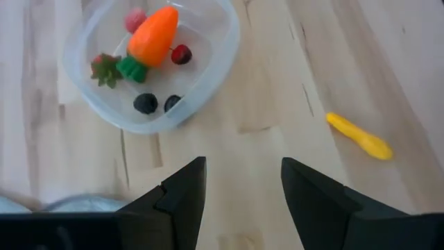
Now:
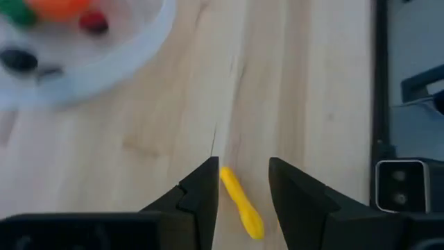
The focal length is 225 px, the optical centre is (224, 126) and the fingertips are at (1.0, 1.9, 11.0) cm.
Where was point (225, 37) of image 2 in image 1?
[275, 15]
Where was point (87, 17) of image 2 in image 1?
[174, 53]
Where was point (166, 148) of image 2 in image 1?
[272, 121]
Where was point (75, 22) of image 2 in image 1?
[169, 60]
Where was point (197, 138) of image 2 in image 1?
[293, 102]
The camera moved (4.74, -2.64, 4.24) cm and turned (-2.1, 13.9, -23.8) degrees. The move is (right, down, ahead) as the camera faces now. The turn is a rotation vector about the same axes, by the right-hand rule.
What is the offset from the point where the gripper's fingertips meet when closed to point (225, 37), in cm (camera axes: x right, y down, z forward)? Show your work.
Match in image 1: (275, 15)
Lens distortion: small
Corrected for the turn = (275, 15) rotated by (2.1, -13.9, 23.8) degrees = (262, 29)
Parallax in x = 262 − 225 = 37 px
Pixels from centre = 262 − 224 = 38 px
Depth = (focal length × move right − pixels from centre × move ahead) / parallax = (225 × 4.74 − 38 × 4.24) / 37 = (1066.5 − 161.12) / 37 = 905.38 / 37 = 24.5 cm
Right of the camera = (x − centre x) × depth / focal length = (225 − 224) × 24.5 / 225 = 0.1 cm
Down from the camera = (y − centre y) × depth / focal length = (37 − 126) × 24.5 / 225 = -9.7 cm
Offset = (right, down, depth) − fingertips = (0.1, -9.7, 24.5) − (1.0, 1.9, 11.0) = (-0.9, -11.6, 13.5) cm
Would the fingertips close on that exact spot? no
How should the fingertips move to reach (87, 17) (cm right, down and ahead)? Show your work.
Match in image 1: (174, 53)
Lens distortion: small
Corrected for the turn = (174, 53) rotated by (2.1, -13.9, 23.8) degrees = (153, 11)
Parallax in x = 153 − 87 = 66 px
Pixels from centre = 153 − 224 = -71 px
Depth = (focal length × move right − pixels from centre × move ahead) / parallax = (225 × 4.74 − (-71) × 4.24) / 66 = (1066.5 − (-301.04)) / 66 = 1367.54 / 66 = 20.7 cm
Right of the camera ≈ -12.7 cm
Down from the camera ≈ -10.2 cm
Offset = (right, down, depth) − fingertips = (-12.7, -10.2, 20.7) − (1.0, 1.9, 11.0) = (-13.7, -12.1, 9.7) cm
Would the fingertips close on that exact spot? no
